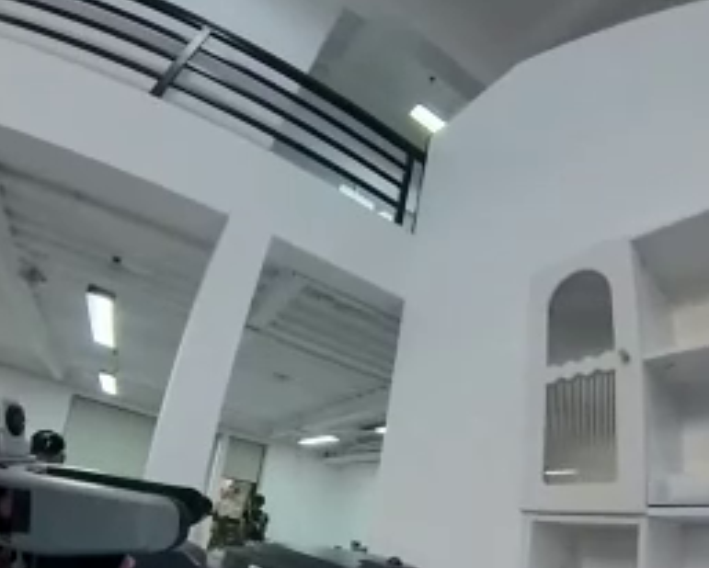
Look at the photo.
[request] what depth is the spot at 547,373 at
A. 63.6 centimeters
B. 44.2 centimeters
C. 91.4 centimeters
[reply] C. 91.4 centimeters
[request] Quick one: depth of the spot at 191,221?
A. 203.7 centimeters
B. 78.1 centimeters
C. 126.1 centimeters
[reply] A. 203.7 centimeters
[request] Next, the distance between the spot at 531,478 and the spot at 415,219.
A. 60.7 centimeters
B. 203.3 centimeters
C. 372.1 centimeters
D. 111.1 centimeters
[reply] B. 203.3 centimeters
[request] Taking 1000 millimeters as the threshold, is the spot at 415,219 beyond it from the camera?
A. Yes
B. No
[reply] A. Yes
